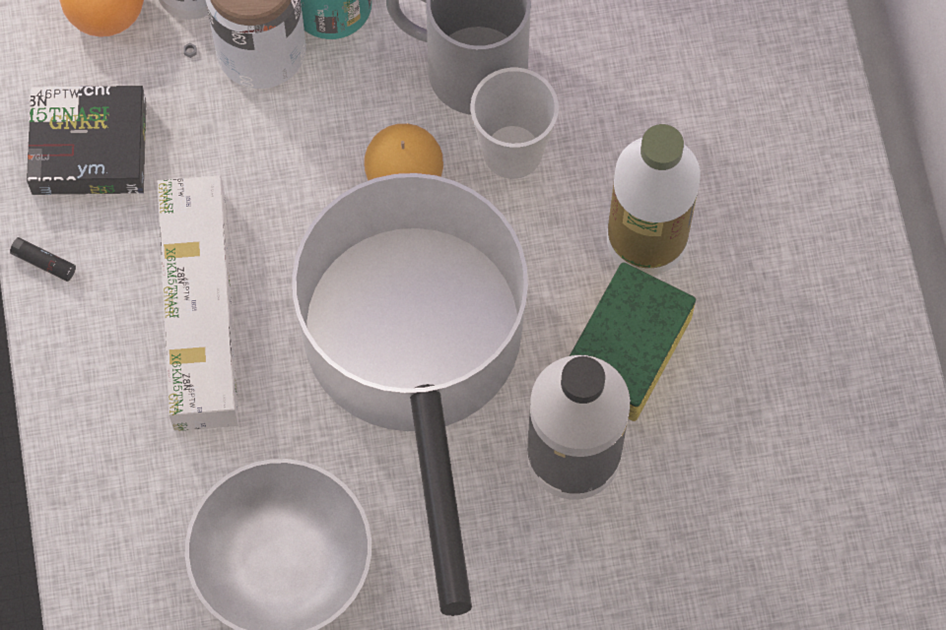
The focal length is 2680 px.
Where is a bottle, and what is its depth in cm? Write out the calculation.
Location: (653, 201)
Edges: (612, 191), (693, 206)
Span in pixels = √((693 − 612)² + (206 − 191)²) = 82 px
Physical span ≈ 6.0 cm
Depth = focal length × physical span ÷ span in pixels = 2680 × 6.0 ÷ 82 = 196.1 cm
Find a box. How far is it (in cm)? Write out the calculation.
Location: (87, 140)
Edges: (29, 140), (144, 140)
Span in pixels = 144 − 29 = 115 px
Physical span ≈ 8.8 cm
Depth = focal length × physical span ÷ span in pixels = 2680 × 8.8 ÷ 115 = 205.1 cm
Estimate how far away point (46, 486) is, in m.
1.97
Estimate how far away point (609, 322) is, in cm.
197.5
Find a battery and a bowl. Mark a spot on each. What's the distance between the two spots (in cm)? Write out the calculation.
Battery: pixel (42, 259), depth ≈ 202.0 cm
Bowl: pixel (278, 546), depth ≈ 195.0 cm
Gap in the image plane ≈ 27.9 cm
Depth gap = 202.0 − 195.0 = 7.0 cm
Total distance = √(gap in the image plane² + depth gap²) = √(27.9² + 7.0²) = 28.8 cm
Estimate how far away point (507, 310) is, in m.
2.02
